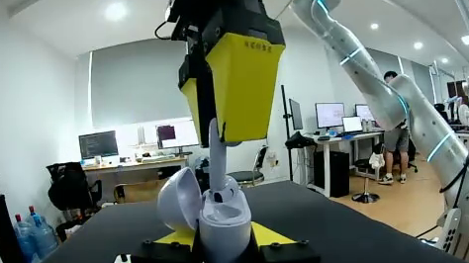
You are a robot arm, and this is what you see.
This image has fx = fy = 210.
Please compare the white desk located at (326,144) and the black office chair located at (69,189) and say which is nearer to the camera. the black office chair
